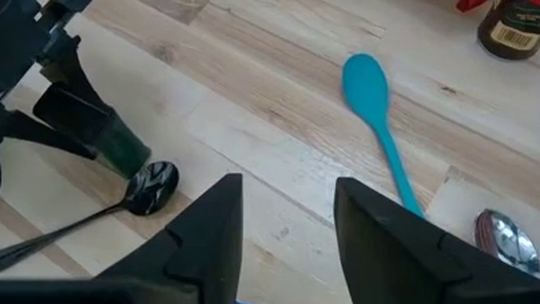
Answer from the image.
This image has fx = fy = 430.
Q: What's the z-distance of the surface at (488, 239) from the camera?
A: 30.0 cm
Q: Estimate the distance between the camera and the surface at (288, 253).
A: 32.9 cm
Q: If I'm looking through this camera, how far away is the surface at (169, 210)?
A: 34.8 cm
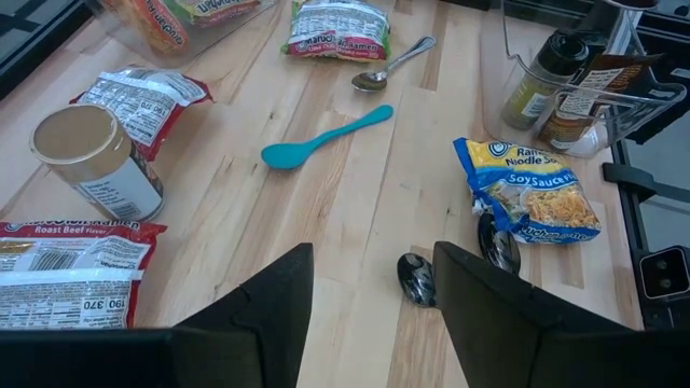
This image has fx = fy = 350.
Q: What's the z-distance of the surface at (264, 205) from the camera?
A: 36.2 cm
Q: Estimate the distance between the camera and the surface at (130, 212).
A: 31.3 cm
Q: If I'm looking through this camera, how far away is the surface at (630, 274)?
A: 35.7 cm
